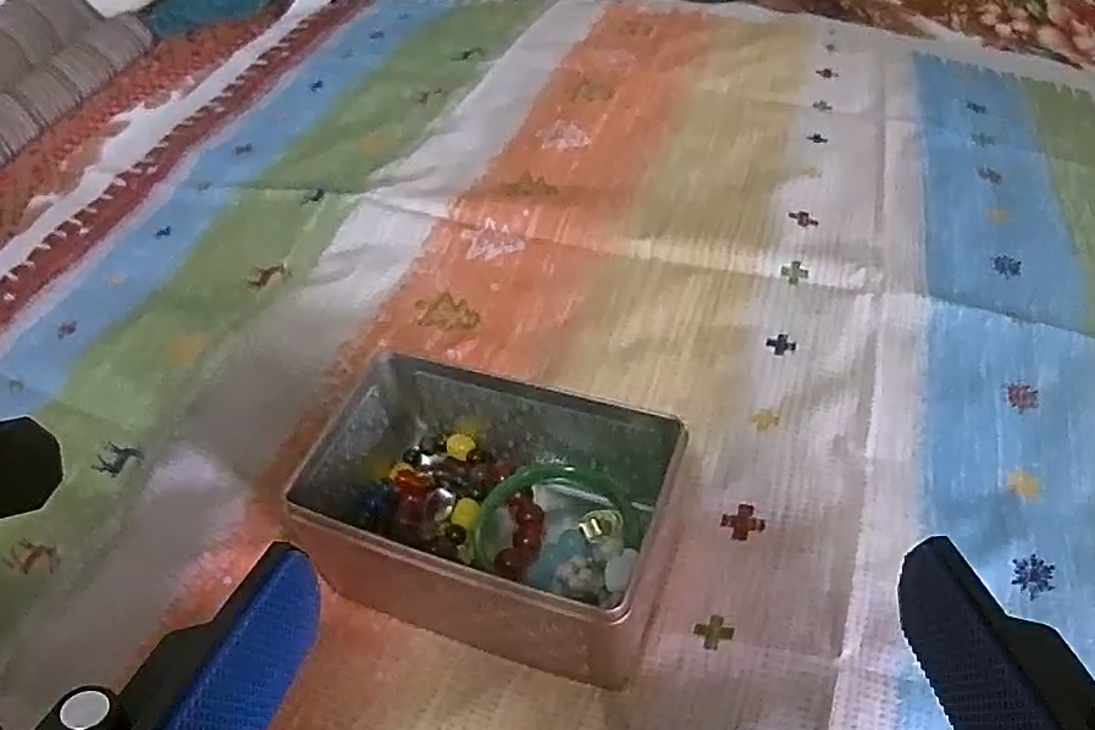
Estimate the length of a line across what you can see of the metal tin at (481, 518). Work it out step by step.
Actual span ≈ 11.0 cm
Edge pixels: (447, 635), (521, 383)
Span in pixels = sqrt((521 - 447)^2 + (635 - 383)^2) = 263 px
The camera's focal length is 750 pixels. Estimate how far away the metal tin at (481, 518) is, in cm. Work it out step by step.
Distance = focal length * actual span / span in pixels = 750 * 11.0 / 263 = 31.4 cm
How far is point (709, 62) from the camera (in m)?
0.647
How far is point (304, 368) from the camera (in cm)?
39.7
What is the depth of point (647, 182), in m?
0.520
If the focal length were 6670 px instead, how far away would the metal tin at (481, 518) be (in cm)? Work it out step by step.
Distance = focal length * actual span / span in pixels = 6670 * 11.0 / 263 = 279.0 cm
